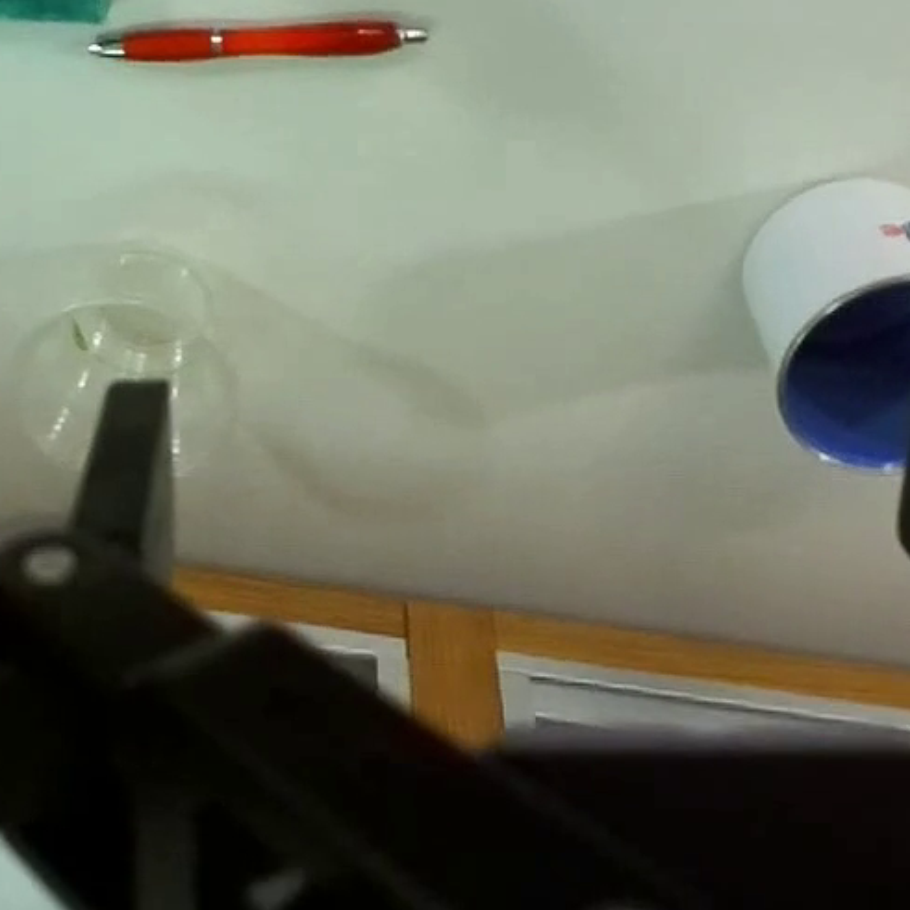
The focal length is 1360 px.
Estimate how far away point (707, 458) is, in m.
0.664
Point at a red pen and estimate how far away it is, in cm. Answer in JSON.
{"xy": [262, 43], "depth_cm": 54.6}
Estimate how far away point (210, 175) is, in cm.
59.3
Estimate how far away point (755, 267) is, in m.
0.589
